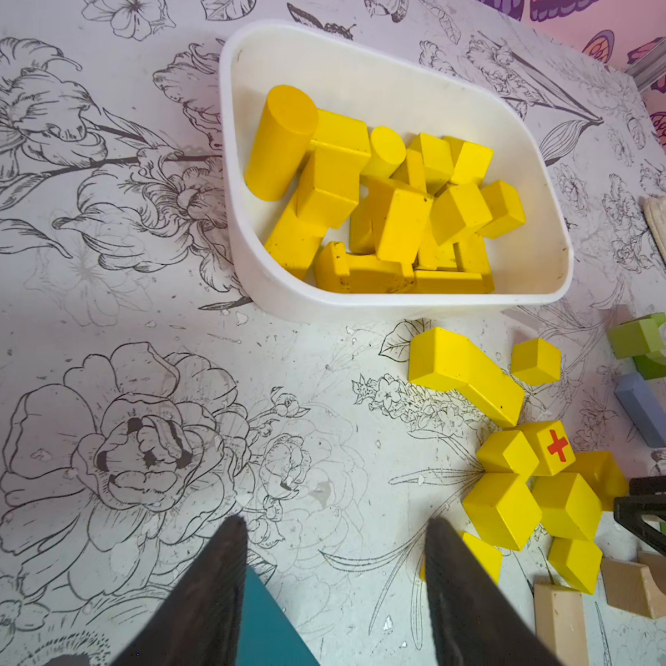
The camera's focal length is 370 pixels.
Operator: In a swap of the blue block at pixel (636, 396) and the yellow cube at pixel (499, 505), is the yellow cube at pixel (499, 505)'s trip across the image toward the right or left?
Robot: right
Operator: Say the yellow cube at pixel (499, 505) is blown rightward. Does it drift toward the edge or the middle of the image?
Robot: the edge
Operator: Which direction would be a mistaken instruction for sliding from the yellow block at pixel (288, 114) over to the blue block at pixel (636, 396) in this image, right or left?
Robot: left
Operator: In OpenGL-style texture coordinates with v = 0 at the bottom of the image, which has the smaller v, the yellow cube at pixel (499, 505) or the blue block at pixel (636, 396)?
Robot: the yellow cube
